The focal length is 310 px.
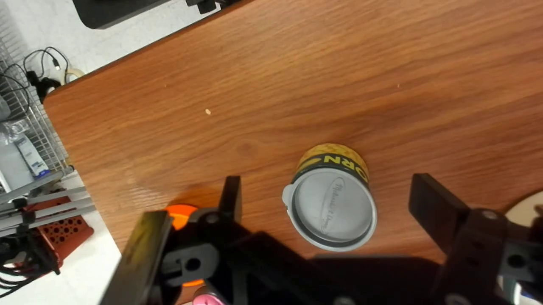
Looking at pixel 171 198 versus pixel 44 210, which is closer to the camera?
pixel 171 198

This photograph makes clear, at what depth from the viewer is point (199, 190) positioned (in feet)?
1.062

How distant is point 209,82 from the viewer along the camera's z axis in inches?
11.19

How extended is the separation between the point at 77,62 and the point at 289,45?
125.3 cm

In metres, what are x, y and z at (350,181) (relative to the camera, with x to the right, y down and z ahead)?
(0.056, 0.020, 0.216)

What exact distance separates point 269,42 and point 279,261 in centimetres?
21.3

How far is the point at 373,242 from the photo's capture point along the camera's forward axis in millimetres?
292

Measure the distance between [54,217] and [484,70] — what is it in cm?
120.1

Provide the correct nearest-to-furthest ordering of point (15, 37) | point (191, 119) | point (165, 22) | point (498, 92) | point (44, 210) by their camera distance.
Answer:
point (498, 92)
point (191, 119)
point (44, 210)
point (165, 22)
point (15, 37)

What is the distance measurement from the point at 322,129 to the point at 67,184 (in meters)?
1.506

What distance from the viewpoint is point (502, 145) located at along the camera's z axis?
0.239 m

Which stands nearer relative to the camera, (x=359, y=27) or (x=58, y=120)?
(x=359, y=27)

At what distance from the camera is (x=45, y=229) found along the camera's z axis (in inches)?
49.88

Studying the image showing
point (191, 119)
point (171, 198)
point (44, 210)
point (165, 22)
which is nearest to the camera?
point (191, 119)

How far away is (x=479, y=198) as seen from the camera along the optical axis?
0.836 feet

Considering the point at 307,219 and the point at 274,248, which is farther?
the point at 307,219

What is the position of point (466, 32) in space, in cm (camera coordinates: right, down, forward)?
(14.0, -8.6, 22.3)

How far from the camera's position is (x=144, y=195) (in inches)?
13.54

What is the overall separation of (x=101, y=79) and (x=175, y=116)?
0.087m

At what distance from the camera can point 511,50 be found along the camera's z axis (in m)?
0.219

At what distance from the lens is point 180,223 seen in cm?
32.0

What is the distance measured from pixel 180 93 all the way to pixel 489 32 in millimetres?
254

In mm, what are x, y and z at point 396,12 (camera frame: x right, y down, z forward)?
(93, -104, 230)
